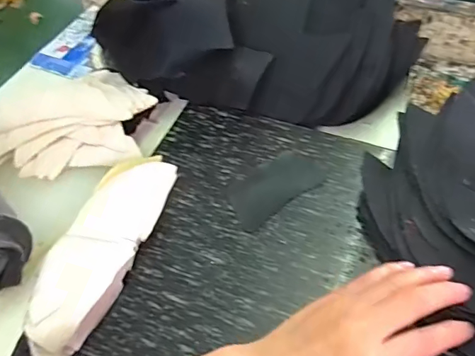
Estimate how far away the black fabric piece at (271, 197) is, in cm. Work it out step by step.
Endpoints: (237, 218), (318, 161)
True span ≈ 9.8 cm
Apparent span = √((318 - 237)² + (218 - 161)²) = 99 px
Focal length ≈ 450 px
Distance = focal length × true span / apparent span = 450 × 9.8 / 99 = 44.5 cm
